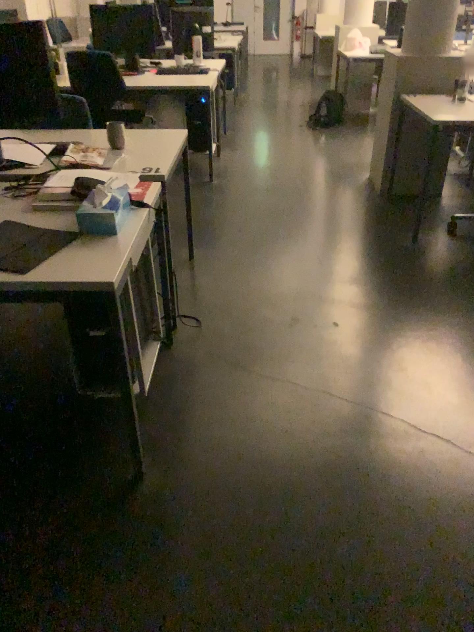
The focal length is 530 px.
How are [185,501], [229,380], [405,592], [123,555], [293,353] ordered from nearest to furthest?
[405,592] < [123,555] < [185,501] < [229,380] < [293,353]

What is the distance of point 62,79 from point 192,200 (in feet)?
3.97

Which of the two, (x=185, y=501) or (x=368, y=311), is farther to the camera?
(x=368, y=311)

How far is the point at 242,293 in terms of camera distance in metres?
2.76

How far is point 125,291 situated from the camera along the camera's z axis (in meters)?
1.60

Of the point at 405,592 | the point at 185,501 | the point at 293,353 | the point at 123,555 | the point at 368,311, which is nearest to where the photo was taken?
the point at 405,592

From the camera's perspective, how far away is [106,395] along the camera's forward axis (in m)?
1.83

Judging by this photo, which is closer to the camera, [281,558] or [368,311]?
[281,558]

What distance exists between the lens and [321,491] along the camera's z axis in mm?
1657

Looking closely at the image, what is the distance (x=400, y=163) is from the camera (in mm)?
3898

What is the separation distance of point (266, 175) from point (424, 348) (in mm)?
2513

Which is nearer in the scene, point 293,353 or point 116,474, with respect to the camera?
point 116,474

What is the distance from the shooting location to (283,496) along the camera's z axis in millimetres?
1642

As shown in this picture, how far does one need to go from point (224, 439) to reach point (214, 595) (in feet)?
1.84

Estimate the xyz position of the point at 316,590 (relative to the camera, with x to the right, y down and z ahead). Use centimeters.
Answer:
(21, 74, 138)

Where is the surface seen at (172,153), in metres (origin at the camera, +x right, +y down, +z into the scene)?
(-0.29, -0.71, 2.39)

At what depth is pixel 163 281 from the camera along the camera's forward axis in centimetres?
227

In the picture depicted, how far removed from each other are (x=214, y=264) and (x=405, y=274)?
1069mm

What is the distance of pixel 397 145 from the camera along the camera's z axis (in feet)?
12.7

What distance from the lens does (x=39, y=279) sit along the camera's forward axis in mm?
1343

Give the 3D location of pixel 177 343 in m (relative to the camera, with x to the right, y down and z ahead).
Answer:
(-0.26, 0.15, 2.38)

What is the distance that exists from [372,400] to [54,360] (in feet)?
4.35

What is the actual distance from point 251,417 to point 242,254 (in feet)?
4.64
